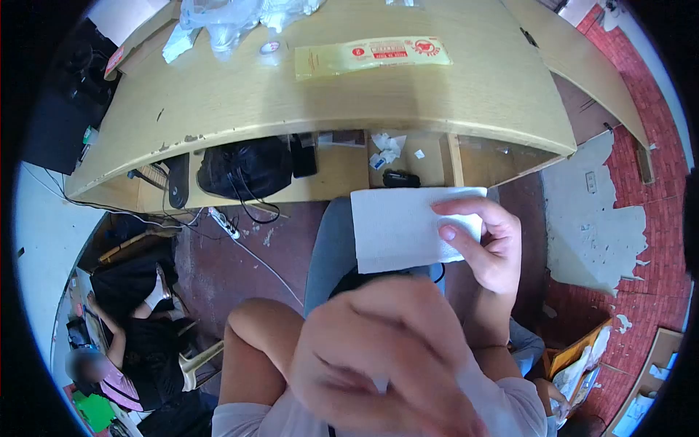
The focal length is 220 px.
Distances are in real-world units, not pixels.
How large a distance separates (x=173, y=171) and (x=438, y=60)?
38.20 inches

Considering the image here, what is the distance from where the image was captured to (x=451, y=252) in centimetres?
19.8

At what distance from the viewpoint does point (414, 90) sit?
8.56 inches

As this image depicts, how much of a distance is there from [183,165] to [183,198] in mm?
139

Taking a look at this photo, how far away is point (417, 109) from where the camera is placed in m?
0.219

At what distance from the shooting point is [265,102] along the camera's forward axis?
0.716 ft

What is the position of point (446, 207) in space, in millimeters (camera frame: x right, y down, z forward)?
(74, -14, 180)

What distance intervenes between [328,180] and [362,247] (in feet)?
1.747

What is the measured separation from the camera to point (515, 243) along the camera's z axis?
17.7 centimetres

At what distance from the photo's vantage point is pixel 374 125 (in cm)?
23.4

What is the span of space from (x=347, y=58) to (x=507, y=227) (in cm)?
25.4

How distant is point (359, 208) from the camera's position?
19.7 centimetres

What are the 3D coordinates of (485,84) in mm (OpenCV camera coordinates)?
(168, -184, 218)

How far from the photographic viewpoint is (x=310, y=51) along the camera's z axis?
0.213 metres

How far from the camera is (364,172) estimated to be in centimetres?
69.3

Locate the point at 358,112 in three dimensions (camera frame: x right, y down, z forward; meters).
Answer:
(-0.001, -0.121, 0.223)
